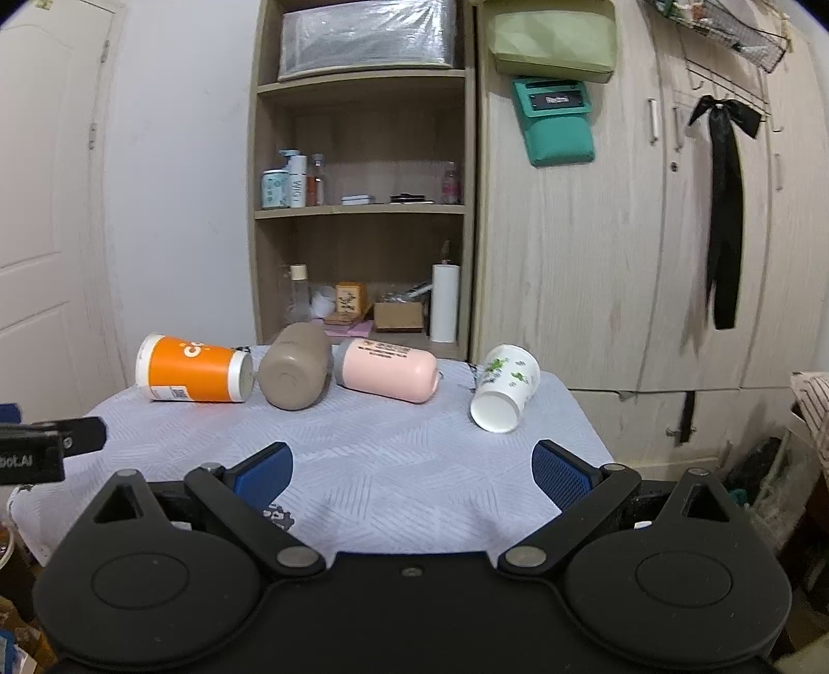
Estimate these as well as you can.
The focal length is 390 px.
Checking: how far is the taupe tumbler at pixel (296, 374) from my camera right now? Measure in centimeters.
~40 centimeters
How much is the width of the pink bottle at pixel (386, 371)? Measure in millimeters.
~61 millimeters
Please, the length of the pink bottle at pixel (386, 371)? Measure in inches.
~5 inches
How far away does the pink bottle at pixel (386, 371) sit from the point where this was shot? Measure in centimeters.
~44 centimeters
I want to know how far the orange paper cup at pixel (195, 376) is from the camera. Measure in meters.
~0.40 meters
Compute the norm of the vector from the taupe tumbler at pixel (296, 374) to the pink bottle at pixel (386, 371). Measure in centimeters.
~10 centimeters
